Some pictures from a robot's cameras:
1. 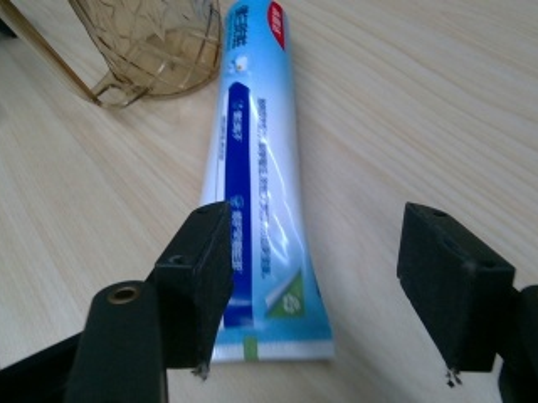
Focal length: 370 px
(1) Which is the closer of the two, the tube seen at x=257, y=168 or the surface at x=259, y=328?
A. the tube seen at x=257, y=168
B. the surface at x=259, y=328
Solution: B
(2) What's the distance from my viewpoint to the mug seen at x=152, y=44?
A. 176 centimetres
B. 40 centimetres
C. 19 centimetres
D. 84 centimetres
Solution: C
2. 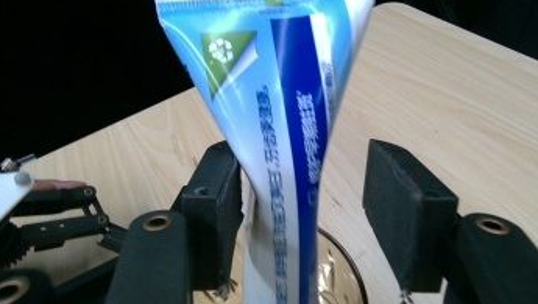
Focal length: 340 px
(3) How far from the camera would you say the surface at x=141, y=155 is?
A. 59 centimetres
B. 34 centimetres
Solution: B
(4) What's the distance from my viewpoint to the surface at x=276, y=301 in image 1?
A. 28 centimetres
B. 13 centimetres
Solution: B
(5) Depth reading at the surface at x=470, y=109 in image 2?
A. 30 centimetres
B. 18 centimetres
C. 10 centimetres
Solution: A
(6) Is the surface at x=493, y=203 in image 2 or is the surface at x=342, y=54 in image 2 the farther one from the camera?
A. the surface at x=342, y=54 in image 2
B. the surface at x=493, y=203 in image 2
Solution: B
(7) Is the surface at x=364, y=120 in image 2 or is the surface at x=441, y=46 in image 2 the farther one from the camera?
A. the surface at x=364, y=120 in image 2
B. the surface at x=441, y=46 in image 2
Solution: B
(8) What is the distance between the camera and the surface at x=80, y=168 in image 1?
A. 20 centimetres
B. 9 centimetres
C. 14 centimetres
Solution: A
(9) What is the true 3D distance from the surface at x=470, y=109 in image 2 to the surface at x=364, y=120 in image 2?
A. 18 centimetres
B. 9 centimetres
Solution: B
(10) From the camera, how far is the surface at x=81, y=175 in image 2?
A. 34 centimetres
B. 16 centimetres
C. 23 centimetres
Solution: A
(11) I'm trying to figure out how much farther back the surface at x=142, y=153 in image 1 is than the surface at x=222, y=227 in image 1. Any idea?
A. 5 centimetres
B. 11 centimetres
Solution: B
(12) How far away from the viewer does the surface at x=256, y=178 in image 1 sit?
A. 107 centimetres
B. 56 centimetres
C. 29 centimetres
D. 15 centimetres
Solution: D
